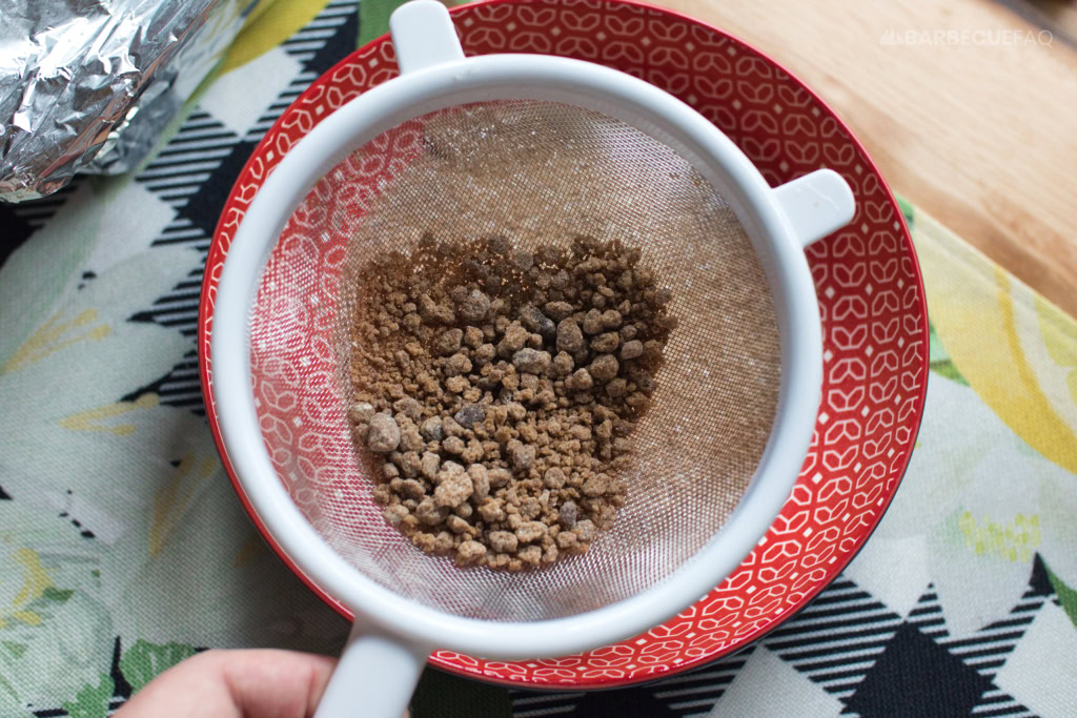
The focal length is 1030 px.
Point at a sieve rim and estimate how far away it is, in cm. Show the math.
Location: (388, 116)
Endpoints: (224, 266), (806, 443)
Apparent size = √((806 − 224)² + (443 − 266)²) = 608 px
Physical size ≈ 16.8 cm
Depth = focal length × physical size ÷ apparent size = 1030 × 16.8 ÷ 608 = 28.5 cm
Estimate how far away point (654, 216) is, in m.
0.318
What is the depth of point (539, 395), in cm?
31.1
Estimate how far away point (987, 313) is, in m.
0.348
